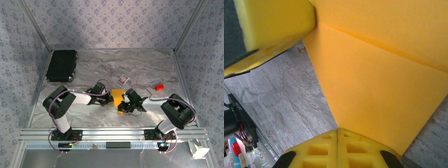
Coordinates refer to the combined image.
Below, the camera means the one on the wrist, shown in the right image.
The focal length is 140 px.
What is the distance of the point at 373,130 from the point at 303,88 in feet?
0.21

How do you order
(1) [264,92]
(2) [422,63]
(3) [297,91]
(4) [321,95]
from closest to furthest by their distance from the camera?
(2) [422,63] → (4) [321,95] → (3) [297,91] → (1) [264,92]

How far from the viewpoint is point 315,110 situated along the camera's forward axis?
108mm

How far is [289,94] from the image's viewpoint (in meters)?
0.13

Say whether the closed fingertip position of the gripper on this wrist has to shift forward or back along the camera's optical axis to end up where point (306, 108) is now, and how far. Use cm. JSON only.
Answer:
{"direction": "forward", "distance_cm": 2.4}

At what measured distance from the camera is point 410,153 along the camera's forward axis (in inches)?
2.45

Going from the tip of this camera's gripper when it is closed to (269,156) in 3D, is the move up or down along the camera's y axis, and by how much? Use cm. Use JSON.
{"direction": "down", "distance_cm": 11.0}

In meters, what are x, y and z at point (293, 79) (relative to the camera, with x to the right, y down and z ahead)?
(-0.038, -0.005, 0.121)

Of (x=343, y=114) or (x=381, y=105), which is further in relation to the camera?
(x=343, y=114)

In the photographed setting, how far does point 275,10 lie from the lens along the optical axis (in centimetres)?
6.4

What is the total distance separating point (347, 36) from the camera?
67 mm

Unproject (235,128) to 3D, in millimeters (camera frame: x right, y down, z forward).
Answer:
(-250, 111, 336)

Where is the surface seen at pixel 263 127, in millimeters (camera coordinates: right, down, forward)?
(-129, 77, 241)

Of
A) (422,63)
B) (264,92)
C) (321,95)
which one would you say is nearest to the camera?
(422,63)

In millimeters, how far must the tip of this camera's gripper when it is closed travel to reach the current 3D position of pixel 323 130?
19

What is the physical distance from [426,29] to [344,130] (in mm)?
67

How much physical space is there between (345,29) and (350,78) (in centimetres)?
2.5

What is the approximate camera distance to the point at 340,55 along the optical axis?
73 millimetres

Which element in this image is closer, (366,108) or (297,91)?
(366,108)

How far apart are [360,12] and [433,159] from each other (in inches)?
2.73

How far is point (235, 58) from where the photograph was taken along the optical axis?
0.199 ft

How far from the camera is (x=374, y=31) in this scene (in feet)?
0.19

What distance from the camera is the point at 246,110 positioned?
1.025 feet

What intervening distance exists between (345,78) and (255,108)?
23.1 cm

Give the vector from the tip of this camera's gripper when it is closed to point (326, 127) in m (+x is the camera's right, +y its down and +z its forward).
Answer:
(-0.008, -0.003, 0.011)

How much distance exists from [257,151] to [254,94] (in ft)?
0.62

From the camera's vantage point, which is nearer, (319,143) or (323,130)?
(319,143)
